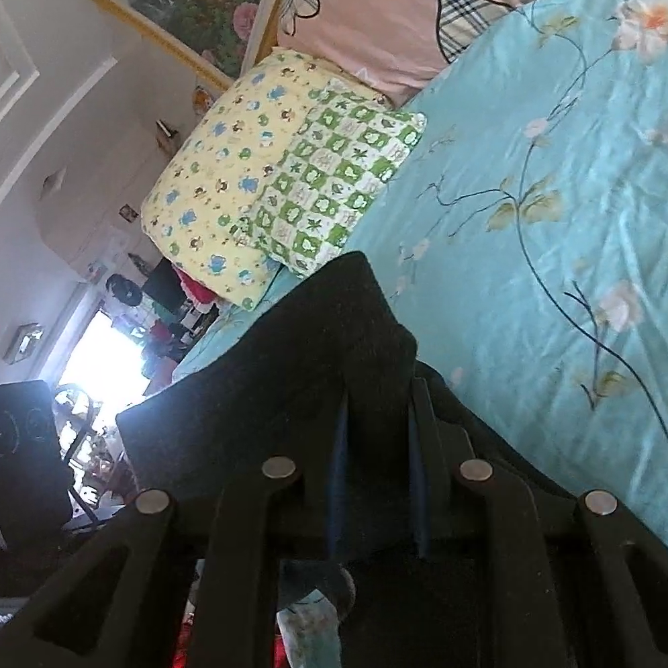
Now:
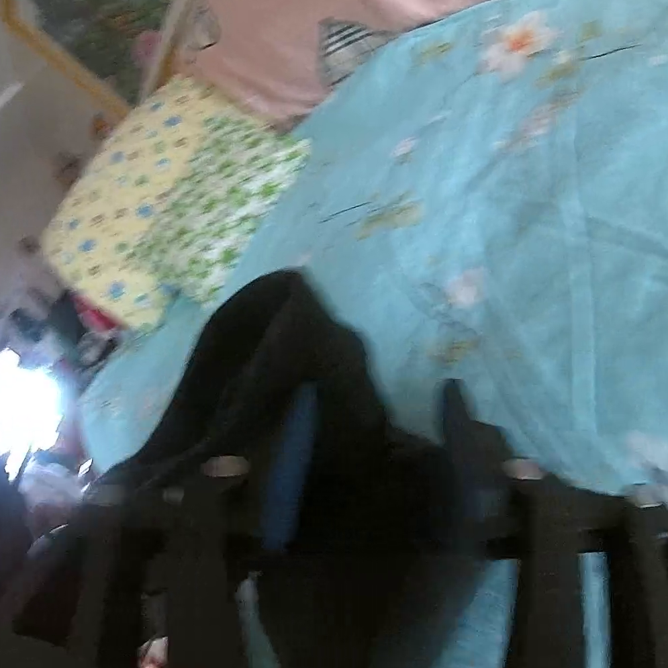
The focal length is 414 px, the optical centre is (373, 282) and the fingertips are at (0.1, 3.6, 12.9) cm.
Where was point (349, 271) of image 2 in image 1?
[480, 265]
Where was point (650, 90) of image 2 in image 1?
out of view
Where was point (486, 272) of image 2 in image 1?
[640, 290]
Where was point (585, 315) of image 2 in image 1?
out of view
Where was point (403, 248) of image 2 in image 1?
[543, 245]
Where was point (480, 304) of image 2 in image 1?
[633, 329]
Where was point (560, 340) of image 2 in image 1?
out of view
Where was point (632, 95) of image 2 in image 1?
out of view
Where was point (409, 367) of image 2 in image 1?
[551, 394]
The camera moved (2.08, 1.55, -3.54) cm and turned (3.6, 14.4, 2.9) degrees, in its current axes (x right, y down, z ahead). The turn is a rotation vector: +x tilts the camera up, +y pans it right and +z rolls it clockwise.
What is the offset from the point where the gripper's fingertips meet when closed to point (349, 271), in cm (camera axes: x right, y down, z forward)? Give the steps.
Match in image 1: (480, 265)
Lens distortion: small
Corrected for the turn = (480, 265) rotated by (-3.6, -14.4, -2.9) degrees = (373, 289)
Disparity in x = 373 - 349 = 24 px
Pixels from centre = 373 - 373 = 0 px
Depth = (focal length * move right - pixels from centre * move ahead) / disparity = (414 * 2.08 - 0 * (-3.54)) / 24 = (861.12 - 0) / 24 = 861.12 / 24 = 35.9 cm
Right of the camera = (x - centre x) * depth / focal length = (349 - 373) * 35.9 / 414 = -2.1 cm
Down from the camera = (y - centre y) * depth / focal length = (271 - 282) * 35.9 / 414 = -1.0 cm
From the fingertips = (right, down, depth) - fingertips = (-2.1, -1.0, 35.9) - (0.1, 3.6, 12.9) = (-2.2, -4.6, 23.0) cm
Between the fingers? no
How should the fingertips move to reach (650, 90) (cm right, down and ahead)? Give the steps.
Match in image 1: out of view, so can't triangulate
Depth by eye ≈ 18.3 cm
Right of the camera ≈ 16.3 cm
Down from the camera ≈ -11.3 cm
From the fingertips = (right, down, depth) - fingertips = (16.3, -11.3, 18.3) - (0.1, 3.6, 12.9) = (16.2, -14.9, 5.4) cm
Between the fingers? no
